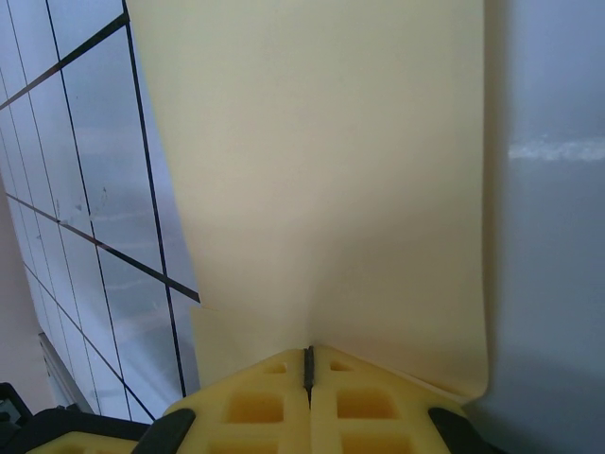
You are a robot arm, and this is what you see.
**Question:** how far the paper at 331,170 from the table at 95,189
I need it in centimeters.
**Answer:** 17.4

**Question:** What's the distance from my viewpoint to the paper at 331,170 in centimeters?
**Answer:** 7.8

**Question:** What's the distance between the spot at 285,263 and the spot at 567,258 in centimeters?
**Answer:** 6.1

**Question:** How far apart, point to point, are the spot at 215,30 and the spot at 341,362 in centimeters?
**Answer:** 8.8

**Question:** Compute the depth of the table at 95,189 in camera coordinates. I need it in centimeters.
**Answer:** 20.4

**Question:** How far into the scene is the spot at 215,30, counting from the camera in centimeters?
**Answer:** 9.7

